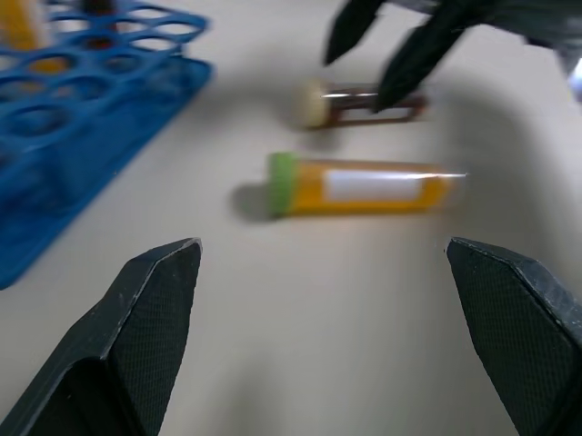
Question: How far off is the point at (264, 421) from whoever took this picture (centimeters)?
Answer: 12.8 cm

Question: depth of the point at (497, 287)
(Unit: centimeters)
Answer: 7.6 cm

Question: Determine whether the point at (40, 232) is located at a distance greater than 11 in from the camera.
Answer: no

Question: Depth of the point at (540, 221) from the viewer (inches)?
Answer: 8.7 in

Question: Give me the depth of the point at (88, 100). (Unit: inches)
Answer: 7.7 in

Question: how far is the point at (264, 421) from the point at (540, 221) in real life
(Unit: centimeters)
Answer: 20.3 cm

